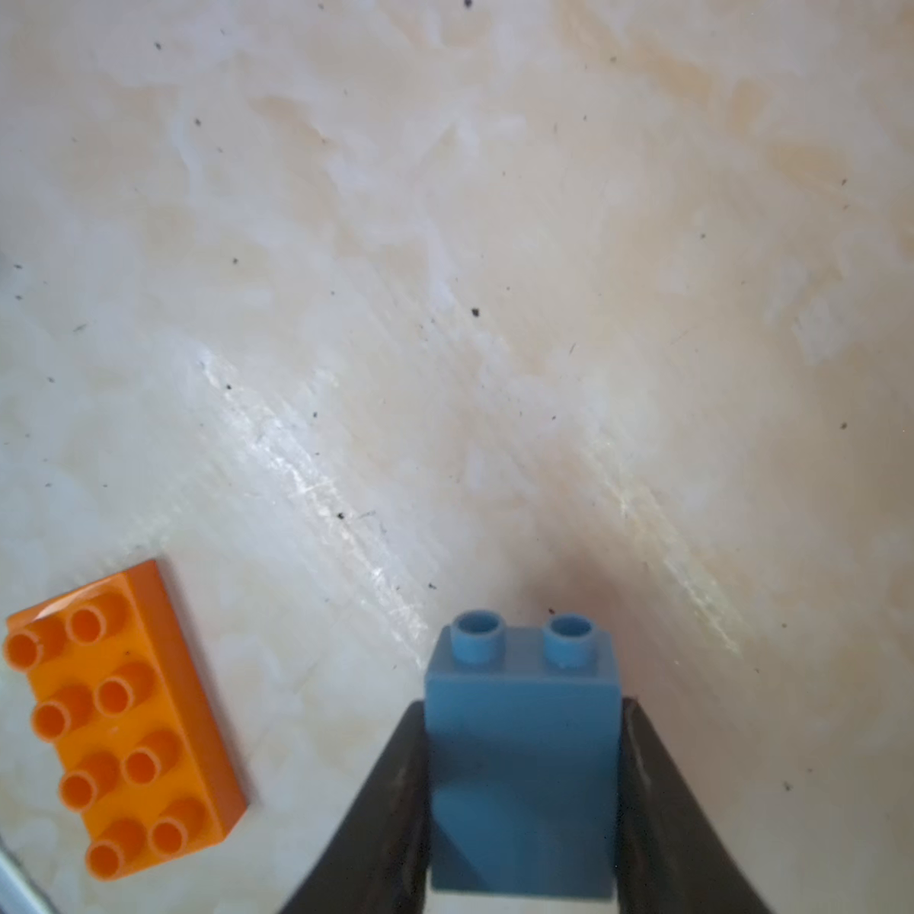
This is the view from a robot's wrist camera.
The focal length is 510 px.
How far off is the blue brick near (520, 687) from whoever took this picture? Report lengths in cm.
8.1 cm
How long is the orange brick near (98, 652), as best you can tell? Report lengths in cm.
6.1 cm
